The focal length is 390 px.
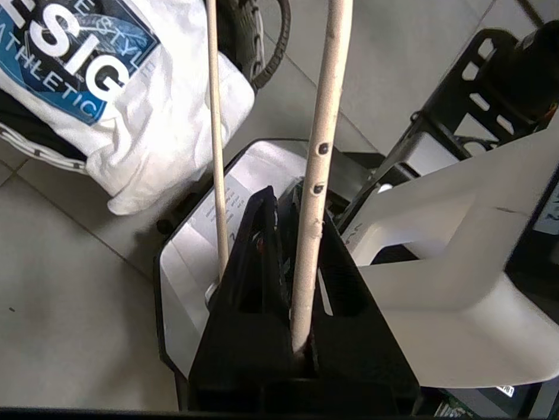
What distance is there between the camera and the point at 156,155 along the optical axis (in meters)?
0.428

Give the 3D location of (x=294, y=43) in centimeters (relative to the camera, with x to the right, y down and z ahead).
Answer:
(3.6, -40.6, 94.9)

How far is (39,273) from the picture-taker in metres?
0.681

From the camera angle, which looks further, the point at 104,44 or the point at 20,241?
the point at 20,241

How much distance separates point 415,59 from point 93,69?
0.965 meters

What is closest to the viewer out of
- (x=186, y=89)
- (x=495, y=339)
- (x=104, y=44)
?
(x=495, y=339)

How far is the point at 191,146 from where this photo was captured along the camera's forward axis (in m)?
0.462

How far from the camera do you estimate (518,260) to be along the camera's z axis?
20.8cm

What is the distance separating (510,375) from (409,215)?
0.597ft

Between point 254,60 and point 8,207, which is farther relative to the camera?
point 8,207

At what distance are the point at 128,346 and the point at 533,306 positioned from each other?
72.6 centimetres

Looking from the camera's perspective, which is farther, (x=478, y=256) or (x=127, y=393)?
(x=127, y=393)

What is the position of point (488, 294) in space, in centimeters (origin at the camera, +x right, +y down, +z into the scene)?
(10.7, 4.4, 20.6)

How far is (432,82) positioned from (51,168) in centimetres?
101.9

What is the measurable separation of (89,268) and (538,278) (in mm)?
724

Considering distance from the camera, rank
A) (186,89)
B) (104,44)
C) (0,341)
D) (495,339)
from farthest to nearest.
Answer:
(0,341) → (186,89) → (104,44) → (495,339)

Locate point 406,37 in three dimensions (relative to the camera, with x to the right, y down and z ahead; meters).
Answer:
(0.351, -0.479, 1.105)

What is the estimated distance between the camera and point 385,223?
0.411 metres

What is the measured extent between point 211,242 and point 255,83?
23.5 centimetres

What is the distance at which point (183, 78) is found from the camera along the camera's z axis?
0.450m

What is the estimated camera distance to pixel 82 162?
43.2 centimetres

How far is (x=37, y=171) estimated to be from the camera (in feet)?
2.259

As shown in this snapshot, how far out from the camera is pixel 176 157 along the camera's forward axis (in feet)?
1.467
